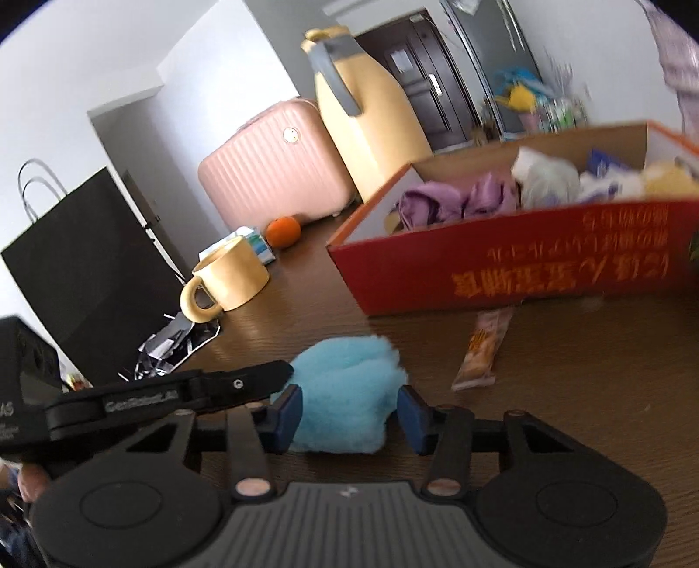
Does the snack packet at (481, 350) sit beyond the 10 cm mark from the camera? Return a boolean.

true

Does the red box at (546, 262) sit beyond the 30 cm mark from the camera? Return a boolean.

false

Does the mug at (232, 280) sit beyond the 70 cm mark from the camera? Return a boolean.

false

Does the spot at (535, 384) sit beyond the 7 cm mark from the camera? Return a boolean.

true

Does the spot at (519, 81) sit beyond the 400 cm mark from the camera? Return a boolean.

false

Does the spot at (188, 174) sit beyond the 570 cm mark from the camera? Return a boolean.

false

